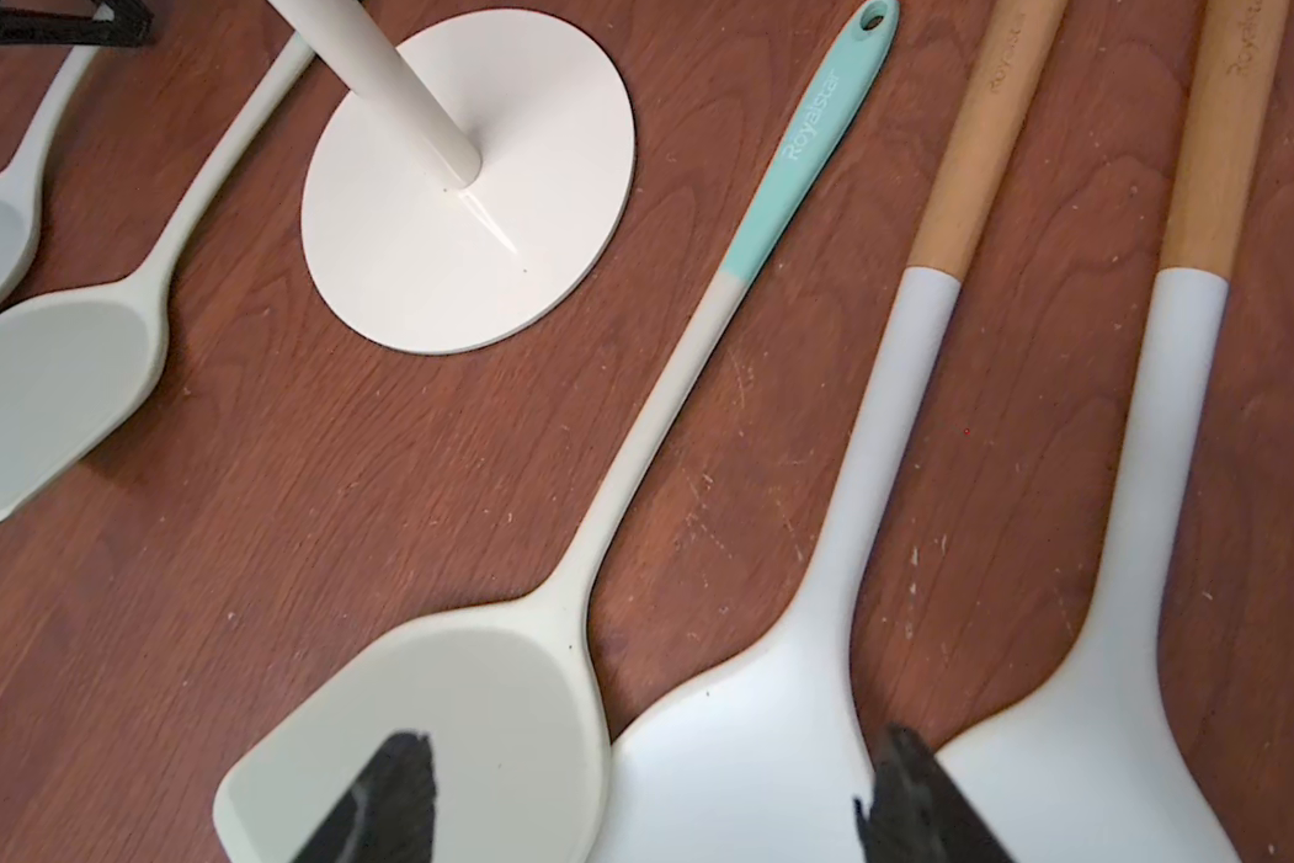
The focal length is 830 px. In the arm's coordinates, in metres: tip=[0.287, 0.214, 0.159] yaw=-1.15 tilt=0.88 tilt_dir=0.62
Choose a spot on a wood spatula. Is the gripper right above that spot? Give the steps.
Wood spatula: pixel (728, 800)
Going straight down, the gripper lands at: (779, 723)
Offset right in the picture ≈ -0.014 m
Offset up in the picture ≈ -0.018 m
Picture right, in the arm's axes = (cos(yaw), sin(yaw)) = (cos(-1.15), sin(-1.15)) = (0.408, -0.913)
Picture up, in the arm's axes = (-sin(yaw), cos(yaw)) = (0.913, 0.408)
Move = offset right × picture right + offset up × picture up = -0.014 × (0.408, -0.913) + (-0.018) × (0.913, 0.408) = (-0.022, 0.005) m
New position = tip + move = (0.287, 0.214) + (-0.022, 0.005) = (0.265, 0.219) m
Length of the move = √((-0.022)² + 0.005²) = 0.023 m
Lined up (within 0.02 m)? 0.023 ≥ 0.02, so no
